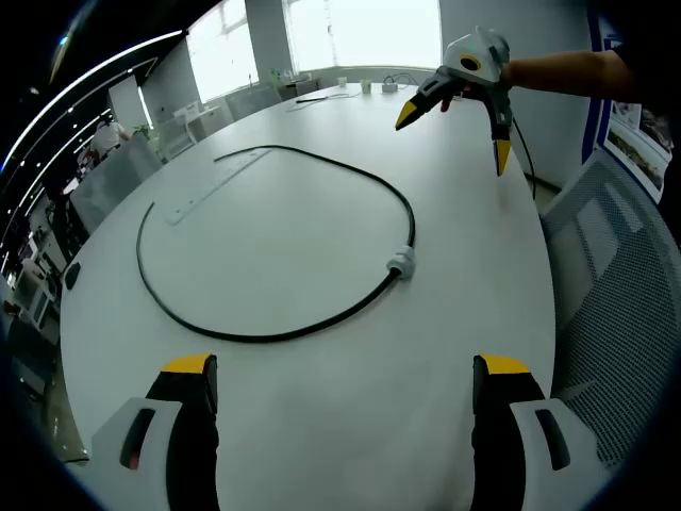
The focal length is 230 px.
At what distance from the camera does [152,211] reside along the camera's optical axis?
0.400m

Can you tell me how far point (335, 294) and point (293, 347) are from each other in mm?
64

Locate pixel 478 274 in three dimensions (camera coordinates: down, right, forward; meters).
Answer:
(0.017, 0.141, 0.207)

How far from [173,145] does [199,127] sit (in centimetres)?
47.9

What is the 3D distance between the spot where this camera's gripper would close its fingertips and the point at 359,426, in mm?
68

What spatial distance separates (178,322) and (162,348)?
4.0 centimetres

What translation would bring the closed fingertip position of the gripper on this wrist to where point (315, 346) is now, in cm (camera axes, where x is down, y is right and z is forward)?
(1.6, -2.8, 6.3)

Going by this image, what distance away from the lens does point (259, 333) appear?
0.623ft

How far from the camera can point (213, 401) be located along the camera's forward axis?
0.231ft

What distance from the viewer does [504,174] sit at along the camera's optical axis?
1.115ft

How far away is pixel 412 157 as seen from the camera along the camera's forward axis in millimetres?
389

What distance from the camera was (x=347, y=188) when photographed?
329mm

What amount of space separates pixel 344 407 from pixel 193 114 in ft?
12.311

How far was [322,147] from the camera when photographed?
457 millimetres

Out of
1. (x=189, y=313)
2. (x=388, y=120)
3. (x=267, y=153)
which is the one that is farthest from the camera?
(x=388, y=120)

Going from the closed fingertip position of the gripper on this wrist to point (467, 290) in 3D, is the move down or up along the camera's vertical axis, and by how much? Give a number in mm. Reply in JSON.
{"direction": "up", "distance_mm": 27}

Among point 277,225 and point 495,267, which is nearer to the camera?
point 495,267

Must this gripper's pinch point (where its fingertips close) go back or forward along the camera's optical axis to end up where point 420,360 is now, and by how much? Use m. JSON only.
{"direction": "forward", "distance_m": 0.045}

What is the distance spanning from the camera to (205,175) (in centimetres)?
46.6

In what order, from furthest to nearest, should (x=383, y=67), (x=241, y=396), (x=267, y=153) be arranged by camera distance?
(x=383, y=67), (x=267, y=153), (x=241, y=396)

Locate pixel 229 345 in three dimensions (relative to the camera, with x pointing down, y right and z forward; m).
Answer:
(0.083, -0.109, 0.182)

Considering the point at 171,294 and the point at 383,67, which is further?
the point at 383,67

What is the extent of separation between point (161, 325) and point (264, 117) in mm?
987

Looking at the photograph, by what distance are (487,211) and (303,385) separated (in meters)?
0.311

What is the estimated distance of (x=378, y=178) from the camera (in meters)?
0.333

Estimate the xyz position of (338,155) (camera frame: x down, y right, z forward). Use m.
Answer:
(-0.203, -0.011, 0.417)

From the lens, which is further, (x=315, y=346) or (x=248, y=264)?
(x=248, y=264)
